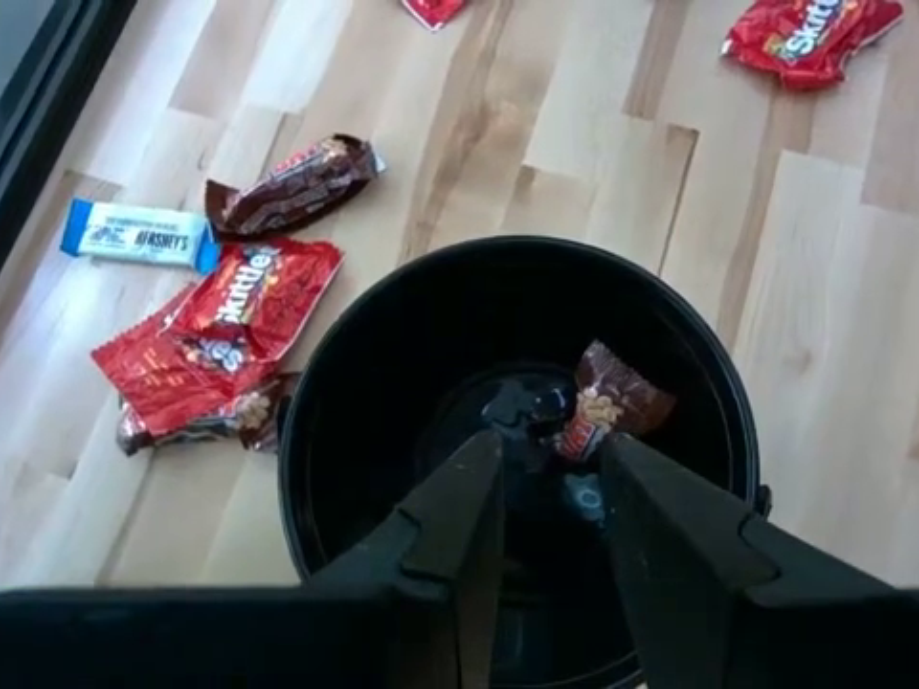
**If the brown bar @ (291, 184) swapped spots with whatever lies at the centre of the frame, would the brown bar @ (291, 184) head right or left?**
Right.

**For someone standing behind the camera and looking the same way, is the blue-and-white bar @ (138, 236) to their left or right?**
Left.

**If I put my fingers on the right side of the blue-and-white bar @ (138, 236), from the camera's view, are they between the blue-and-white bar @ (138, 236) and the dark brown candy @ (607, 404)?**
Yes.

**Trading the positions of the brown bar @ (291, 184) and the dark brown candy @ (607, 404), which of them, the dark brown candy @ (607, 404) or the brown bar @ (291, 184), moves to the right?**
The brown bar.

